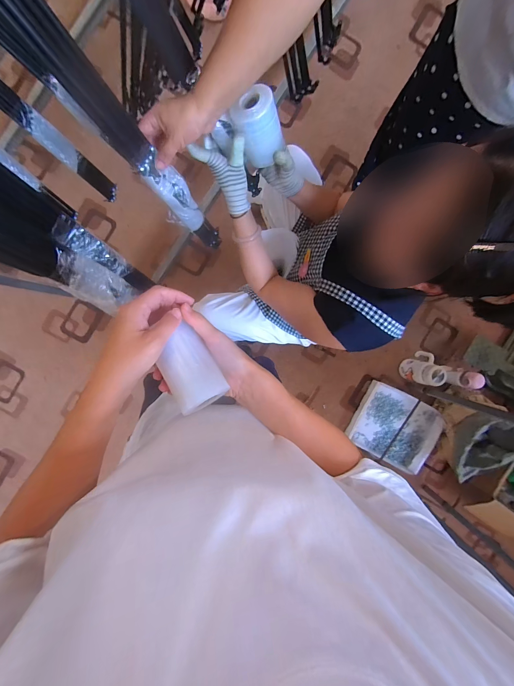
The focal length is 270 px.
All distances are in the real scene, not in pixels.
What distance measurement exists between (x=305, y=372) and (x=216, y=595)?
121.7 cm

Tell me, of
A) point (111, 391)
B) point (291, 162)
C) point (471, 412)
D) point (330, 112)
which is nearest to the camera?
point (111, 391)

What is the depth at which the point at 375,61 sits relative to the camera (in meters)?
1.255

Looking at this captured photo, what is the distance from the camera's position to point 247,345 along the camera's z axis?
1.297m

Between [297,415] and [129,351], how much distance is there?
202 millimetres

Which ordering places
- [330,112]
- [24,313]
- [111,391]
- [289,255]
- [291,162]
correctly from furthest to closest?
1. [330,112]
2. [24,313]
3. [289,255]
4. [291,162]
5. [111,391]

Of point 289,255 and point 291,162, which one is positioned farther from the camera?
point 289,255

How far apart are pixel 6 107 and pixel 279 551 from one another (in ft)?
2.989

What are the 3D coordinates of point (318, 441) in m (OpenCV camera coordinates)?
(0.074, 0.119, 0.329)

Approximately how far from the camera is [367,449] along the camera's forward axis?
4.190 feet

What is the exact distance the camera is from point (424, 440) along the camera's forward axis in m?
1.307

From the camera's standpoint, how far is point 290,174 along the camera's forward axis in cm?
58.1

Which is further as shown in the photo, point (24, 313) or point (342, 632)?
point (24, 313)

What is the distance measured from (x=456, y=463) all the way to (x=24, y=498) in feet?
4.836

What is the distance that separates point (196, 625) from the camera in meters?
0.141

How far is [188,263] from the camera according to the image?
1.228m

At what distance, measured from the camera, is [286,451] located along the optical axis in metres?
0.298

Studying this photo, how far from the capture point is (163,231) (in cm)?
130.5

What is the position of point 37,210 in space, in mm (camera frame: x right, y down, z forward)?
(-316, -190, 390)

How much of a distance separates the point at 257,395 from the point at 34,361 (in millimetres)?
1387

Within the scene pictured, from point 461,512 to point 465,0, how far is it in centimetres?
165.0

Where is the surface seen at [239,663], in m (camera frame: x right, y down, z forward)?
(-0.008, 0.151, 0.128)

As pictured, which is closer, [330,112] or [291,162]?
[291,162]
